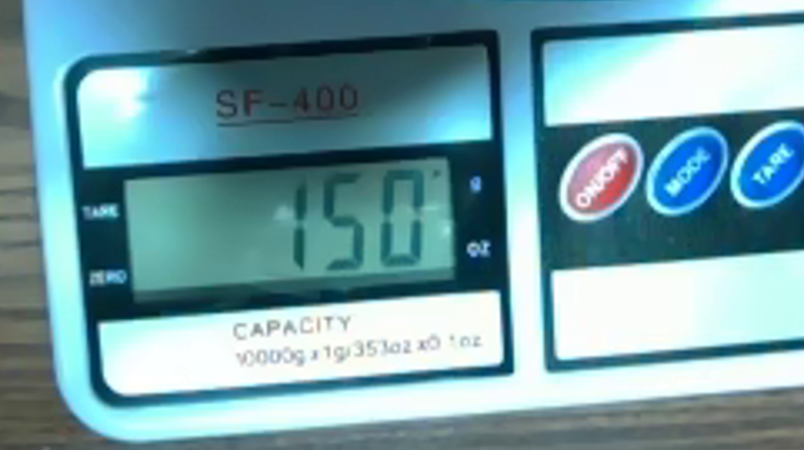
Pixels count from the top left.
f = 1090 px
How should the display at column 345, row 221 be displaced, using the camera's left/right, up/down and forward/back directions, so that it sits where the white scale at column 422, row 201 is?
right 1.2 cm, then up 0.3 cm, then forward 0.0 cm
Hey, can you tell me if the display is wider than 4 cm? (yes/no)
no
